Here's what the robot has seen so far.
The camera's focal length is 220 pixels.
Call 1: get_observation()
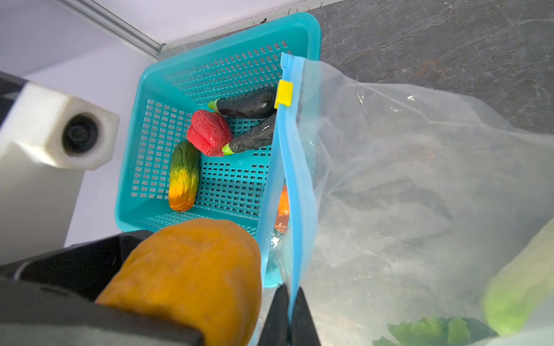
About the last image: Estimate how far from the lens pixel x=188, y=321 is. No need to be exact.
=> 0.07m.
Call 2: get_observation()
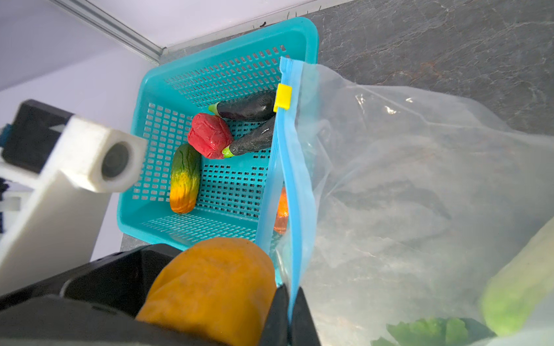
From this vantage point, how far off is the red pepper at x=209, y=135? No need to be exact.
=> 0.37m.
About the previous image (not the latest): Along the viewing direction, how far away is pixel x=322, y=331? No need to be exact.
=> 0.27m.
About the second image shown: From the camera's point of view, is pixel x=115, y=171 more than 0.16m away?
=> No.
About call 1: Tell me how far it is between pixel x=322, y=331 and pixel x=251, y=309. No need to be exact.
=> 0.24m.
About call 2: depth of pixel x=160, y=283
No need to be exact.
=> 0.10m.
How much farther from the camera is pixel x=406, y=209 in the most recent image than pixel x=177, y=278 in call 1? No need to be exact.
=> 0.17m.
